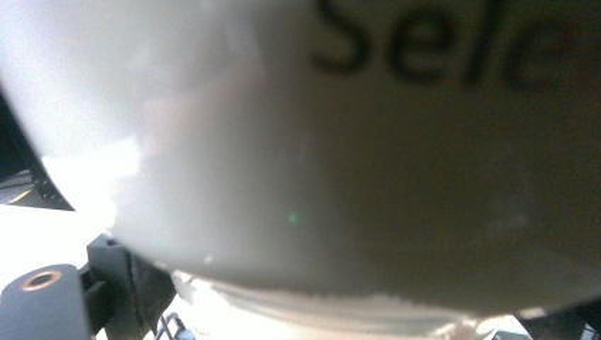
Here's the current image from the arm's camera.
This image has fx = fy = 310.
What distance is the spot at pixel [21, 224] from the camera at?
38.8 cm.
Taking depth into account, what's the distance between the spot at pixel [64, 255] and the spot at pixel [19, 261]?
4.5 cm.
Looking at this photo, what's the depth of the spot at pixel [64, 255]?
34.7 cm.
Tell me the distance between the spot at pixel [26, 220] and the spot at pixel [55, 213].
3.1 cm.
